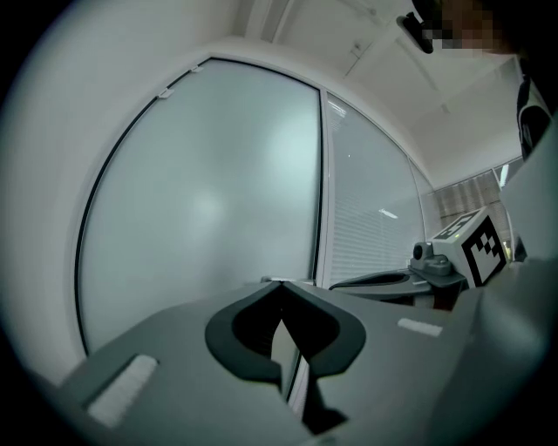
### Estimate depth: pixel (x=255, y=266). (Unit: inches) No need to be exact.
15 inches

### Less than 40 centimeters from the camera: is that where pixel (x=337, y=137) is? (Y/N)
N

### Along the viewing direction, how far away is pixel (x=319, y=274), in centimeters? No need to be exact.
41 centimeters

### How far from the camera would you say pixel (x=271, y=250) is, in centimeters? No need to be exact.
41 centimeters

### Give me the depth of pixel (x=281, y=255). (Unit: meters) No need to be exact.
0.42 meters

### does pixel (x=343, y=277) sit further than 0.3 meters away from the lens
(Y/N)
Y

